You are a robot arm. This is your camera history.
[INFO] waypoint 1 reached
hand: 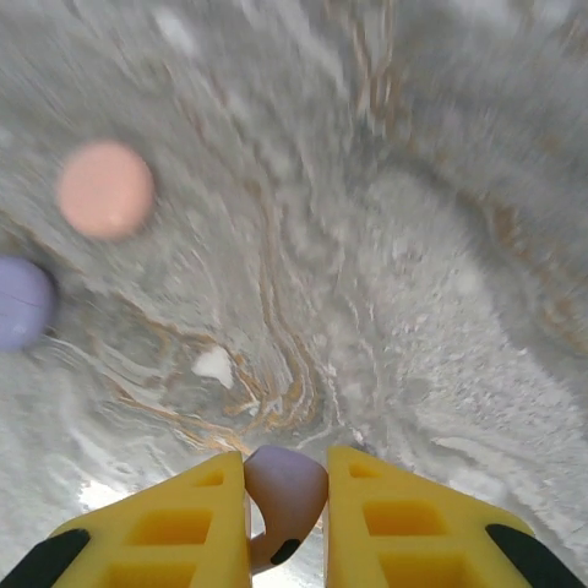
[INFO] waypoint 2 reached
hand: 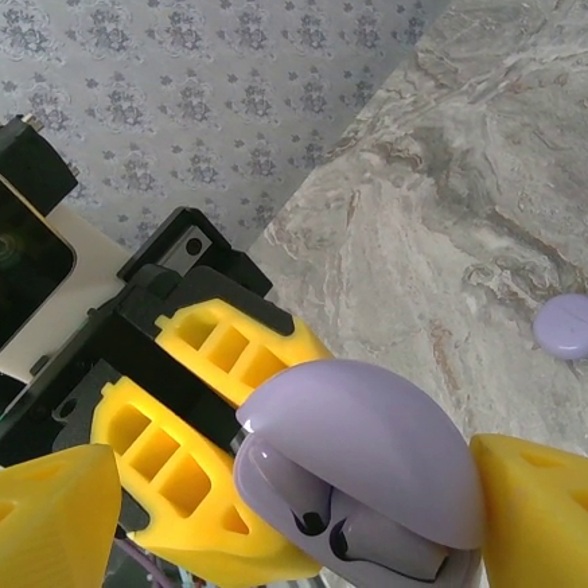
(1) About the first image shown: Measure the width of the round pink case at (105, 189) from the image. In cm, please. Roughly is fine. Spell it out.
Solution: five centimetres
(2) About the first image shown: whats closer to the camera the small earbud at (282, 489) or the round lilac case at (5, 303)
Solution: the small earbud
